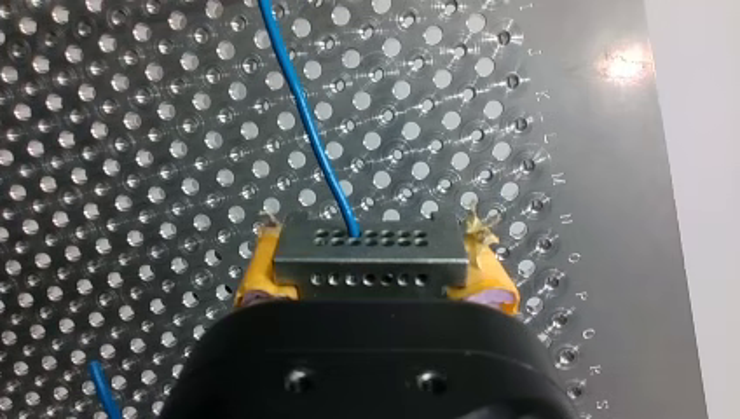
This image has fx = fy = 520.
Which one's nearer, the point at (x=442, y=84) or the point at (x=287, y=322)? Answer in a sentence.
The point at (x=287, y=322) sits closer.

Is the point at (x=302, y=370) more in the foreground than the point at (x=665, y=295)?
Yep.

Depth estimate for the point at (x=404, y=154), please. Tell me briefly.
26.0 centimeters from the camera.

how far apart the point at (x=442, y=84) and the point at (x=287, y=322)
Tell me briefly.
19.3 centimeters

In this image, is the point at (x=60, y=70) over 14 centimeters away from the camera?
Yep.

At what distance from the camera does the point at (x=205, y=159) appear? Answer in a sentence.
The point at (x=205, y=159) sits about 27.5 centimeters away.

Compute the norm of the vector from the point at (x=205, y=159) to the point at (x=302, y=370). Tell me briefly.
Roughly 22.2 centimeters.

